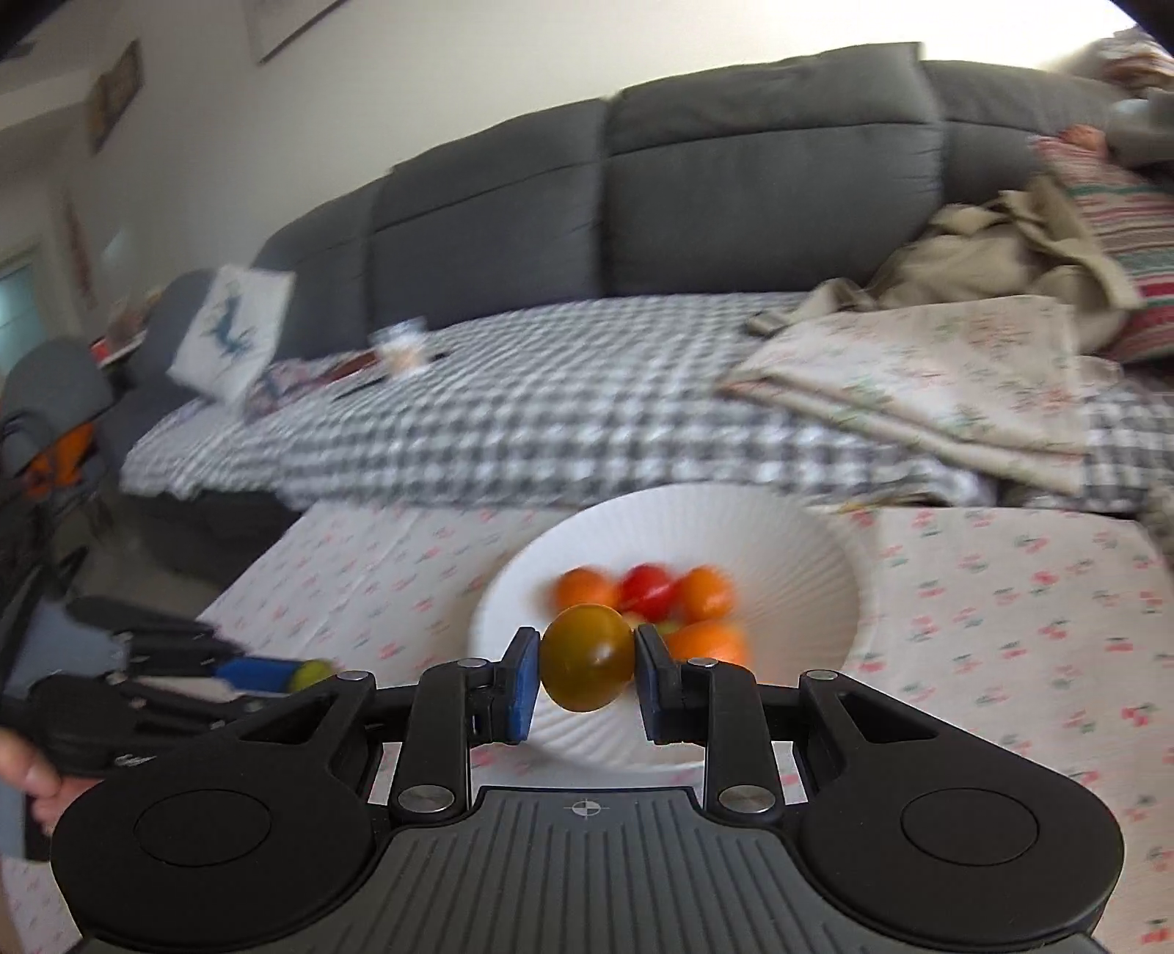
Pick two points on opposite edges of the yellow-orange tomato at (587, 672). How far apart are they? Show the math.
Real size ~ 2.7 cm
Opposite edges: (587, 604), (587, 712)
Size in pixels = 712 - 604 = 108 px
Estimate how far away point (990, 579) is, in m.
0.26
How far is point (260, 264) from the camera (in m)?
1.28
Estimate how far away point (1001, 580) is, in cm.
25.6
